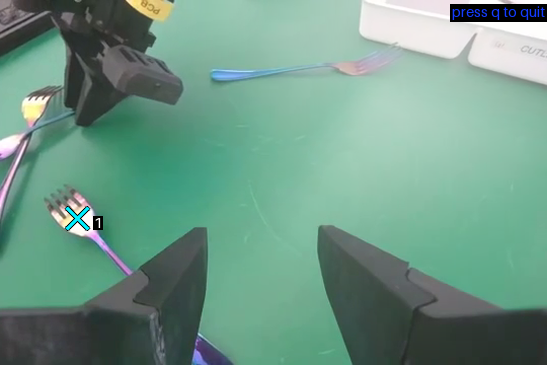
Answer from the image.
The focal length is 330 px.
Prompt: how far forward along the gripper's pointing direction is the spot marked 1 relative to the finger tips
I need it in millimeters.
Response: 125

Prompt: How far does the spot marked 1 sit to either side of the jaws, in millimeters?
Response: left by 126

